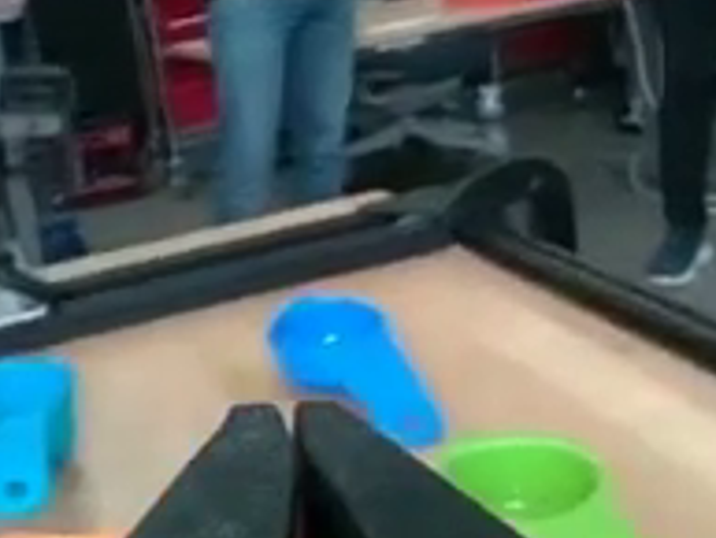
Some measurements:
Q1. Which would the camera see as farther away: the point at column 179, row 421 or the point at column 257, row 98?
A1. I think the point at column 257, row 98.

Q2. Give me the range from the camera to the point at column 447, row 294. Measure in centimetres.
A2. 74.9 centimetres.

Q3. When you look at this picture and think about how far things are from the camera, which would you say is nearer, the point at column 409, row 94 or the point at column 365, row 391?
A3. I'd say the point at column 365, row 391.

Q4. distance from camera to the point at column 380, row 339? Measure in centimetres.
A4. The depth is 60.1 centimetres.

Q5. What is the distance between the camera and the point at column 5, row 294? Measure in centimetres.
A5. 75.6 centimetres.

